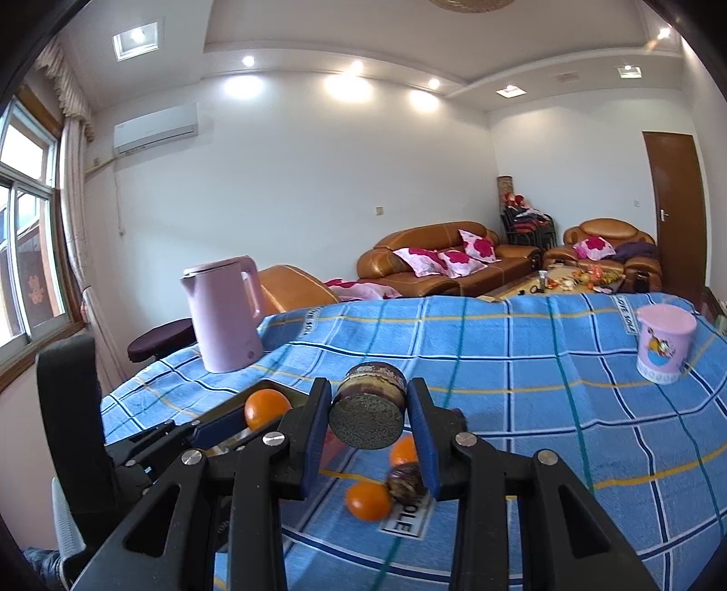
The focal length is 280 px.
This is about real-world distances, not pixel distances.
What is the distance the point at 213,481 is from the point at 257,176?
2.601 meters

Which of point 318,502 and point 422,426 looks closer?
point 422,426

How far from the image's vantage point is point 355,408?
11.0cm

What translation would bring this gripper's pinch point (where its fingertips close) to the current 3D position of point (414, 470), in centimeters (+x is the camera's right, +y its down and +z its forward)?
(3.7, 8.8, 6.5)

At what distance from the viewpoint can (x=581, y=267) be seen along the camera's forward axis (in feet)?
7.487

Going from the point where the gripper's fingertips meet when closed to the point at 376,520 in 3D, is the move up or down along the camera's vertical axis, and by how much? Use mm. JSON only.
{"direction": "down", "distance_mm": 126}

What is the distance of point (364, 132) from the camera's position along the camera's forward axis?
2.580 meters

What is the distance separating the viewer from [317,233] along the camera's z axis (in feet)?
8.297

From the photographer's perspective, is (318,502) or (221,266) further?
(221,266)

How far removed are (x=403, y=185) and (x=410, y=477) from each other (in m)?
3.193

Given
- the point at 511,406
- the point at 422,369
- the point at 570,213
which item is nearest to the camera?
the point at 511,406

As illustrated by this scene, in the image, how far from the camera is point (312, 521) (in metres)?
0.186

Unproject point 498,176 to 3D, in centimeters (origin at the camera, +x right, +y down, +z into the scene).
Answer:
(216.8, -225.7, 384.3)

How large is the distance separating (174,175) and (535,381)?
265.4cm

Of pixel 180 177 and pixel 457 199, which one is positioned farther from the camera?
pixel 457 199

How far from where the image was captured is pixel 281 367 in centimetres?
47.7

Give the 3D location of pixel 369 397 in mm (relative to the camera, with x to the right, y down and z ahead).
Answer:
(1, 34, 109)

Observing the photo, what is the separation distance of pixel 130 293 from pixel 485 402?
253.5 centimetres

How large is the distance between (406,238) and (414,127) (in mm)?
1568

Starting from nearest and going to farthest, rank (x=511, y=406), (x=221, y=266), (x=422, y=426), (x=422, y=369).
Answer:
(x=422, y=426) → (x=511, y=406) → (x=422, y=369) → (x=221, y=266)

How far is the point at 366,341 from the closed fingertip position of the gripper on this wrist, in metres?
0.367

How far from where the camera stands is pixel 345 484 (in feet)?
0.738

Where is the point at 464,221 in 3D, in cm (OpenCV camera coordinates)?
(132.9, -125.3, 349.1)

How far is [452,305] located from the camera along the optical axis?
47.6cm

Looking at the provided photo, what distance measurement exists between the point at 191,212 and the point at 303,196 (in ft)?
3.408

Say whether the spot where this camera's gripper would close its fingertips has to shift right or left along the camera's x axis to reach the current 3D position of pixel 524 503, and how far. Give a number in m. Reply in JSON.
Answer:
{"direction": "right", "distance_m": 0.045}

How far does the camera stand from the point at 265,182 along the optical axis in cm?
218.5
